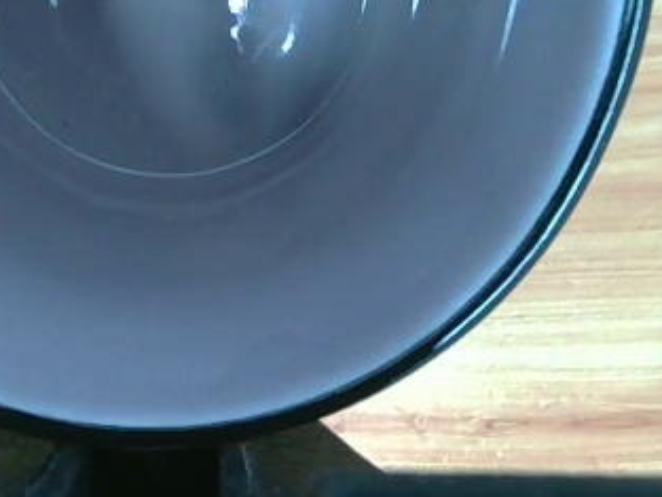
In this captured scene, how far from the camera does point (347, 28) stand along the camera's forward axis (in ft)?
0.437

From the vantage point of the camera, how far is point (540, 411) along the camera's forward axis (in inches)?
8.08

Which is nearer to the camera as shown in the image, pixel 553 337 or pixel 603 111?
pixel 603 111

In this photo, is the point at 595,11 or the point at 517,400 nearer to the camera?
the point at 595,11

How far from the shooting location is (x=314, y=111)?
135mm

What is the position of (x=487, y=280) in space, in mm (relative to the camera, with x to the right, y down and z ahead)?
(14, 3, 76)

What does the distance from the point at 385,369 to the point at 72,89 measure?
81 millimetres

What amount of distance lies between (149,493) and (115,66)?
72mm

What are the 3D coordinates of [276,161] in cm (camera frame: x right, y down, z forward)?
(-0.9, -1.4, 12.9)

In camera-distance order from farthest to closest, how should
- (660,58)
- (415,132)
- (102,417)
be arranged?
(660,58), (415,132), (102,417)

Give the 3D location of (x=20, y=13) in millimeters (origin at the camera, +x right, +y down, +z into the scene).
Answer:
(-50, -38, 125)

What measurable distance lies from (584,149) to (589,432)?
14.7 centimetres

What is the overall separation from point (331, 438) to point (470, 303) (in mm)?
25

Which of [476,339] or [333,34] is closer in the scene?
[333,34]

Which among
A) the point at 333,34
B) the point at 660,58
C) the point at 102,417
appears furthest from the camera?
the point at 660,58

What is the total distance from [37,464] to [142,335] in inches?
0.64

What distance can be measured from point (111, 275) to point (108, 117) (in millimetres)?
49

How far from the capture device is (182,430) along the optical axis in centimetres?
7.7

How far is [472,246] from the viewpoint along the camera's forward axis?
7.9cm

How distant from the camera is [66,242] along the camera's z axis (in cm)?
9.7

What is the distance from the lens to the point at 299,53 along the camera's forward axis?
0.453 feet

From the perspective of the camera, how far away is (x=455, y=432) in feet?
0.665

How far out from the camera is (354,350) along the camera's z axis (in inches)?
3.10
